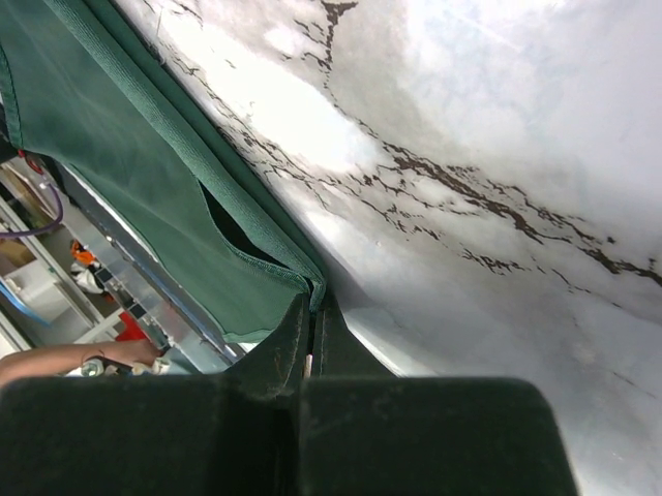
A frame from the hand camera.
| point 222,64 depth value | 10 cm. |
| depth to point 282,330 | 11 cm. |
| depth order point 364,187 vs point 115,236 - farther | Point 115,236. |
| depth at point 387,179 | 9 cm. |
